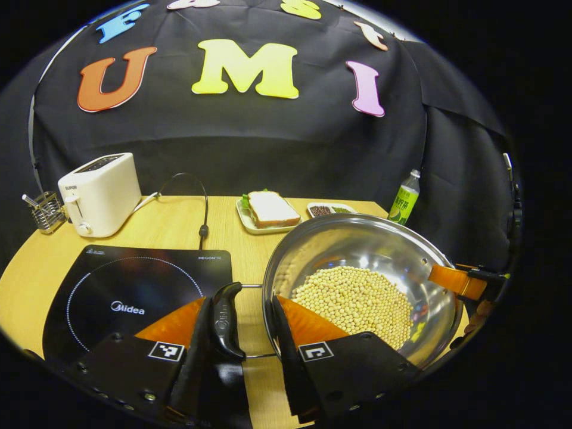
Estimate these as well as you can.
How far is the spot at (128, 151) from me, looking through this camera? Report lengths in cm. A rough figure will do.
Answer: Approximately 41 cm.
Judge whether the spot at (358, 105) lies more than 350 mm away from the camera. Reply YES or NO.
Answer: YES.
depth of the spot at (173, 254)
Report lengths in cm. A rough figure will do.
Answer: Approximately 23 cm.
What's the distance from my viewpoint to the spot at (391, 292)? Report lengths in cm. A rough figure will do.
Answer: Approximately 22 cm.
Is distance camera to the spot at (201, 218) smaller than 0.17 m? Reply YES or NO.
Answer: NO.
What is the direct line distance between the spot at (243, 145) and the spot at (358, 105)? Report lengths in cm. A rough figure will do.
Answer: Approximately 47 cm.
